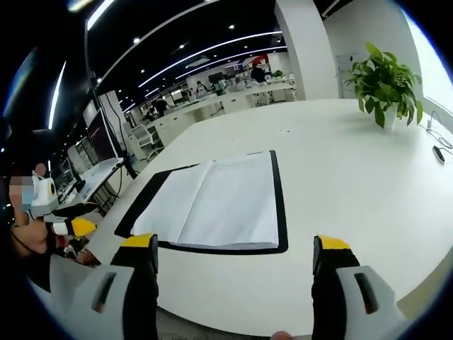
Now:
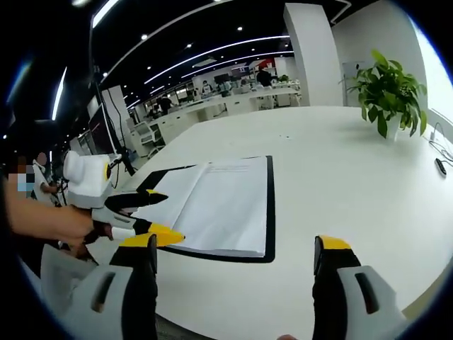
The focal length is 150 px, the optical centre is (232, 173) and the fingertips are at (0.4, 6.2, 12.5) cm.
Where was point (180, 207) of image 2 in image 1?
[189, 206]
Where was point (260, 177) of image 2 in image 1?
[266, 171]
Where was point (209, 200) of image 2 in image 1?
[218, 196]
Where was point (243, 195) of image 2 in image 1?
[251, 190]
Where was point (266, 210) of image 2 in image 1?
[275, 203]
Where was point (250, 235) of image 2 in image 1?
[264, 227]
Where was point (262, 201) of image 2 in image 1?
[271, 194]
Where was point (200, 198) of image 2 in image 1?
[209, 196]
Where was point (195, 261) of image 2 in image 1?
[206, 257]
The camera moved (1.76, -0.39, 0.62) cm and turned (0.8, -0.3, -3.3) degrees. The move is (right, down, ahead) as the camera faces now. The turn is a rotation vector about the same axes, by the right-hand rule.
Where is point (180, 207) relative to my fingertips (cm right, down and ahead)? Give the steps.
Match in image 1: (189, 206)
Lens distortion: small
Without the rotation = (189, 206) rotated by (-0.8, 0.3, 3.3) degrees = (188, 206)
Parallax in x = 188 - 180 = 8 px, too small to triangulate
Depth by eye ≈ 33.2 cm
Right of the camera ≈ -12.2 cm
Down from the camera ≈ 8.2 cm
Offset = (right, down, depth) - fingertips = (-12.2, 8.2, 33.2) - (0.4, 6.2, 12.5) = (-12.6, 2.0, 20.7) cm
Is that point where the fingertips would close? no
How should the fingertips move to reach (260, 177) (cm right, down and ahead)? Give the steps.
Match in image 1: (266, 171)
Lens distortion: small
Without the rotation = (266, 171) rotated by (-0.8, 0.3, 3.3) degrees = (267, 175)
Parallax in x = 267 - 260 = 7 px, too small to triangulate
Depth by eye ≈ 36.1 cm
Right of the camera ≈ 6.8 cm
Down from the camera ≈ 1.1 cm
Offset = (right, down, depth) - fingertips = (6.8, 1.1, 36.1) - (0.4, 6.2, 12.5) = (6.4, -5.1, 23.6) cm
Is that point where the fingertips would close? no
